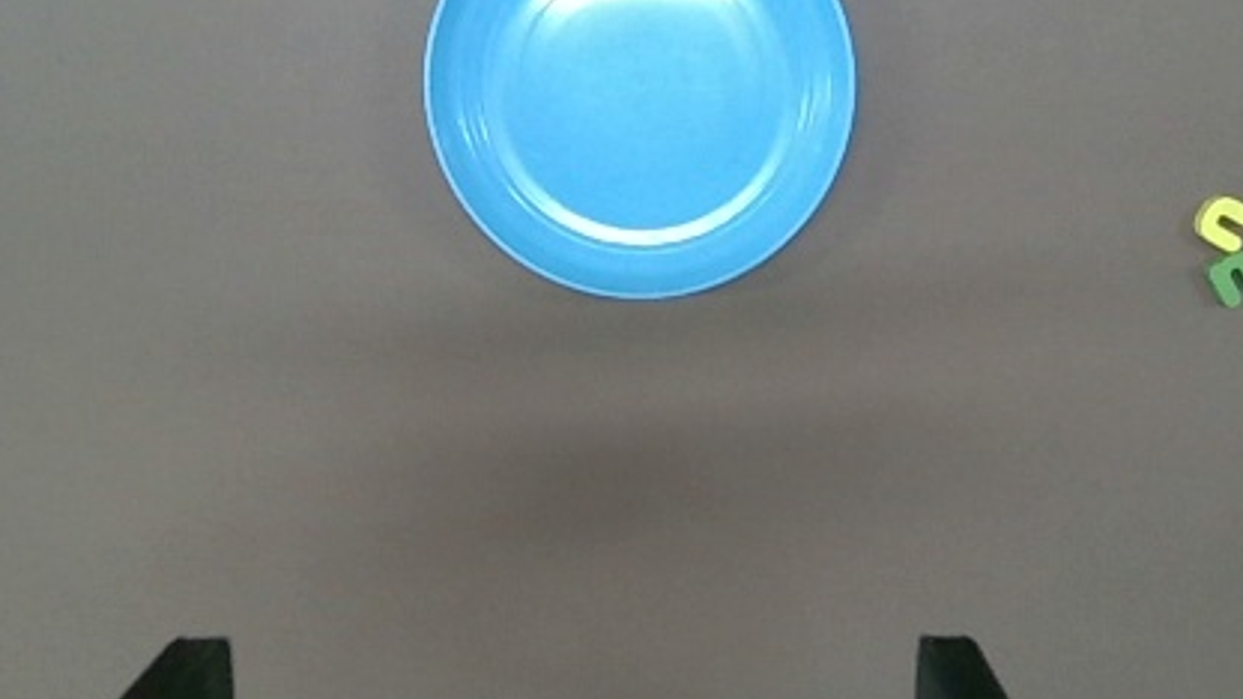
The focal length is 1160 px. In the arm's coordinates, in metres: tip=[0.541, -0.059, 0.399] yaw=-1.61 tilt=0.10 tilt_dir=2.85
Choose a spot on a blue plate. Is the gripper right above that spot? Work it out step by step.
Blue plate: at (637, 64)
Spot straight below the gripper: (650, 205)
Offset right in the image ~ -0.005 m
Offset up in the image ~ 0.067 m
Image right, in the arm's axes = (cos(yaw), sin(yaw)) = (cos(-1.61), sin(-1.61)) = (-0.039, -0.999)
Image up, in the arm's axes = (-sin(yaw), cos(yaw)) = (0.999, -0.039)
Move = offset right * image right + offset up * image up = -0.005 * (-0.039, -0.999) + 0.067 * (0.999, -0.039) = (0.067, 0.002) m
Goal = tip + move = (0.541, -0.059) + (0.067, 0.002) = (0.608, -0.057) m
Distance to move = sqrt(0.067**2 + 0.002**2) = 0.067 m
Lined up (within 0.02 m)? 0.067 >= 0.02, so no
